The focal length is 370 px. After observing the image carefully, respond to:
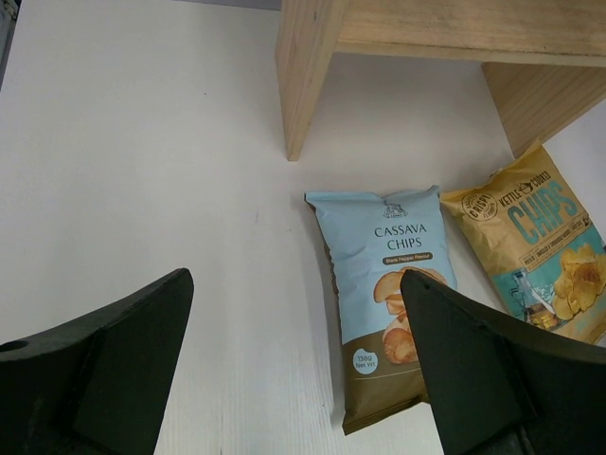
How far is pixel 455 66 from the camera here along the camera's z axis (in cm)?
66.4

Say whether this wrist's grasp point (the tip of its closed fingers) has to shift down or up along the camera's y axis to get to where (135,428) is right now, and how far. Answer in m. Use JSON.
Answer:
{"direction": "down", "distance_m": 0.033}

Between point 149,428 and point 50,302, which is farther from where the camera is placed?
point 50,302

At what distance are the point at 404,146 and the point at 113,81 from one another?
442mm

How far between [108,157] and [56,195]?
0.256 feet

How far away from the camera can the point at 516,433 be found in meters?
0.073

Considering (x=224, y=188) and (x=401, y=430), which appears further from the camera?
(x=224, y=188)

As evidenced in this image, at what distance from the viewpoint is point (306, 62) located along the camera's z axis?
0.398 m

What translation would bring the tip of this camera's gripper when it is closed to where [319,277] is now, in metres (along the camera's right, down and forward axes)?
(0.021, 0.040, 0.328)

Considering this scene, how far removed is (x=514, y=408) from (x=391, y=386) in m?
0.349

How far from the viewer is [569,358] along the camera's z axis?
0.061 metres

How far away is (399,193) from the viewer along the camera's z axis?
1.600 feet

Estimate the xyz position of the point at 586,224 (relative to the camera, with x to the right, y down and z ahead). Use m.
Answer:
(0.386, -0.009, 0.499)

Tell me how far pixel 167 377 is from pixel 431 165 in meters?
0.536

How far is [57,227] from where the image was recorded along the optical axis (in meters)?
0.440

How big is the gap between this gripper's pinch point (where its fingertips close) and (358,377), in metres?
0.286

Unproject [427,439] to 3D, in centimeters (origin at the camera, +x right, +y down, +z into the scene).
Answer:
(14.5, 24.6, 43.1)

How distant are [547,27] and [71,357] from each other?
0.518 meters

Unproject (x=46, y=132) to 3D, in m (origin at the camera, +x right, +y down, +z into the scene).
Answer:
(-0.338, -0.130, 0.479)

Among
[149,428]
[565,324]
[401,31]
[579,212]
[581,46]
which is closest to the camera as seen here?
[149,428]

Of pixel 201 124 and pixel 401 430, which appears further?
pixel 201 124

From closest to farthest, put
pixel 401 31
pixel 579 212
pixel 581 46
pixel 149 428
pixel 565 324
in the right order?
1. pixel 149 428
2. pixel 401 31
3. pixel 581 46
4. pixel 565 324
5. pixel 579 212

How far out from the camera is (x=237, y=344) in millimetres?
431

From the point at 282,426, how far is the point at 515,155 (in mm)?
549

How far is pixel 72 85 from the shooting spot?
51.0cm

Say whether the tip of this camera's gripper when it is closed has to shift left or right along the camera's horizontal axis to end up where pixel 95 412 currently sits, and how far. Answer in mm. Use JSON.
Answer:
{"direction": "left", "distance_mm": 43}

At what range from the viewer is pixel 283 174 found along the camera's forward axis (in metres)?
0.521
